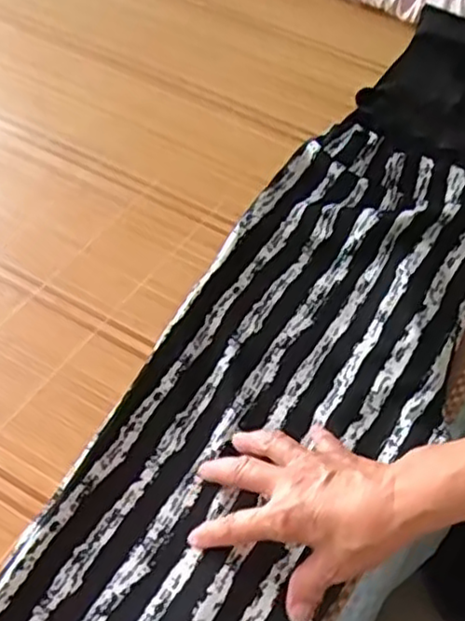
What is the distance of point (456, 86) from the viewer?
717 millimetres

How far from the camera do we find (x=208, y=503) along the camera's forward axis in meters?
0.52

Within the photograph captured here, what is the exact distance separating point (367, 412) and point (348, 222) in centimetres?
18.6

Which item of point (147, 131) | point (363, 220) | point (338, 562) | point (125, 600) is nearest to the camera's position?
point (338, 562)

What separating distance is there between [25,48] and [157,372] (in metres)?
0.52

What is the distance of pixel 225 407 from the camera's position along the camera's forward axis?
0.56 m

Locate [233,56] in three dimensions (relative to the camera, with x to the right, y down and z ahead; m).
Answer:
(0.008, -0.293, 0.876)

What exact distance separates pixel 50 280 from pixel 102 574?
0.28 m

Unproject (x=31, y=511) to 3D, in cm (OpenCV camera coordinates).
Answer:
(-14.5, 15.0, 52.5)

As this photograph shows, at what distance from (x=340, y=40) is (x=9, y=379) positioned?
54.4cm

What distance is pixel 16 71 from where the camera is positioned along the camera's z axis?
2.902ft

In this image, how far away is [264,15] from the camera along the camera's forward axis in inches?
35.27

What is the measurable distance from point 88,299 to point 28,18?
1.519ft

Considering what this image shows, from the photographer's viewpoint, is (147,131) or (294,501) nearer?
(294,501)

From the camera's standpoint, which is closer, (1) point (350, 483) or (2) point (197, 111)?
(1) point (350, 483)

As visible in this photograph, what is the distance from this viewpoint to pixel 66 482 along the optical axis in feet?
1.72

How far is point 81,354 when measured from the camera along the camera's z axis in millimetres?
613

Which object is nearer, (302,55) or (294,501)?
(294,501)

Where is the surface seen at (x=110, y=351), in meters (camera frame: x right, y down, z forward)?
(-0.100, 0.039, 0.613)

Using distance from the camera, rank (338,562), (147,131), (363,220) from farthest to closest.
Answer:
(147,131) → (363,220) → (338,562)

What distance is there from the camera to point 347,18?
2.837 feet

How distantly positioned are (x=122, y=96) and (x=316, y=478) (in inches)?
21.27

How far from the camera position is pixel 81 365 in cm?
60.7
